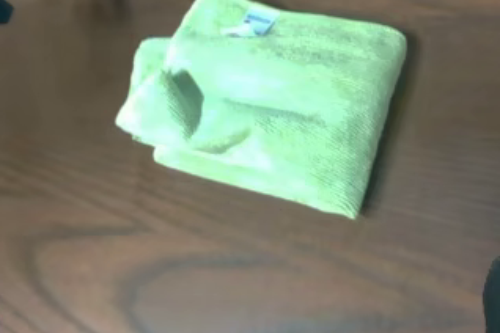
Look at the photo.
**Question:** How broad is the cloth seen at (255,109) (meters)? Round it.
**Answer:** Approximately 0.12 m.

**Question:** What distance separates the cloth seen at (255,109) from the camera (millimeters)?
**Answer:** The cloth seen at (255,109) sits about 290 mm away.

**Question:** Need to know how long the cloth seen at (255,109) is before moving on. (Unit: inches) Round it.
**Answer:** It's about 6 in long.

